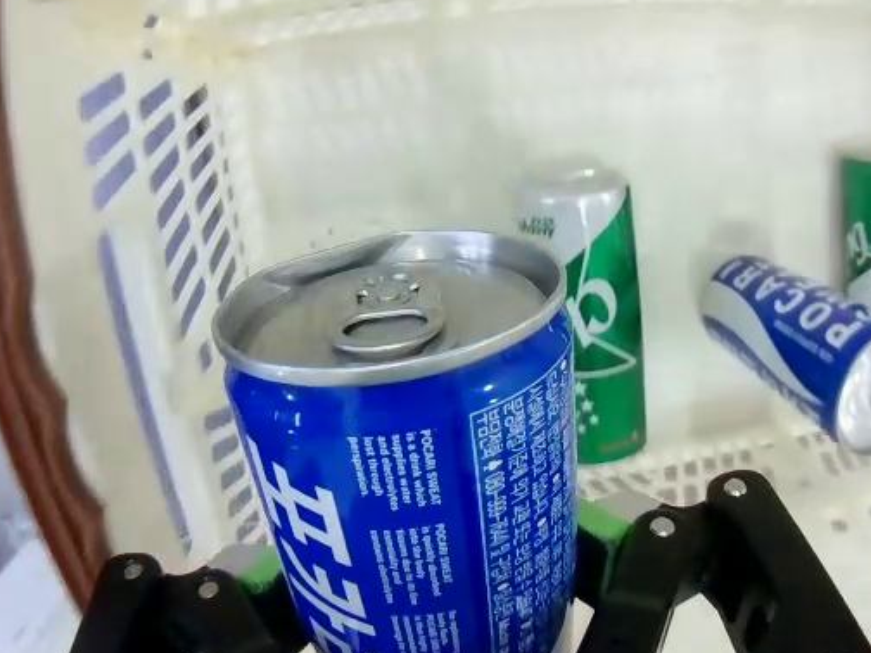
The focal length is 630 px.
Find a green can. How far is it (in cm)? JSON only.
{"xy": [572, 206], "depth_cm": 25.0}
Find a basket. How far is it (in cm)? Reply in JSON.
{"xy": [208, 73], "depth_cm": 24.4}
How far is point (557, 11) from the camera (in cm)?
27.1
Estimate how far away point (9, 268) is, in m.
0.111
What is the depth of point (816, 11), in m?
0.257
